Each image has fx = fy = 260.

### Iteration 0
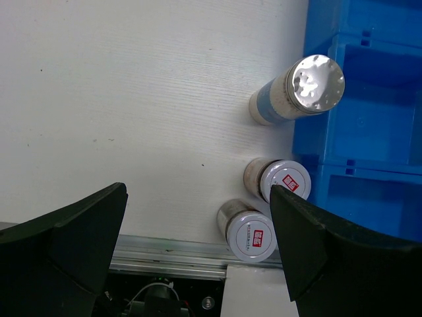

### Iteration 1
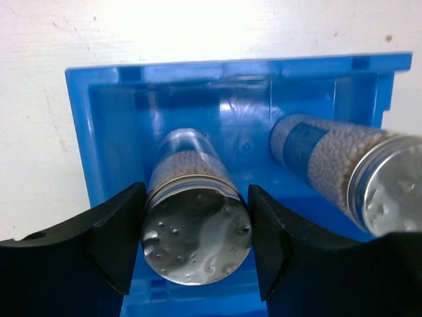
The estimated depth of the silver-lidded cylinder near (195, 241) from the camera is 0.122 m.
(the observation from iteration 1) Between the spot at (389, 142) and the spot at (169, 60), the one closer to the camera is the spot at (389, 142).
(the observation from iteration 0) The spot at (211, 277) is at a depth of 0.405 m.
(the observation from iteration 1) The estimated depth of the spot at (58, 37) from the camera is 0.238 m.
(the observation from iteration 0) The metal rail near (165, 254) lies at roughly 0.402 m from the camera.
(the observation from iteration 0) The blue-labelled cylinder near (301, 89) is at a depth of 0.254 m.
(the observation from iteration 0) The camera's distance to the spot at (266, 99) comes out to 0.323 m.
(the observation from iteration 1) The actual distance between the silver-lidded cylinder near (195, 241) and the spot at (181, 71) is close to 0.093 m.
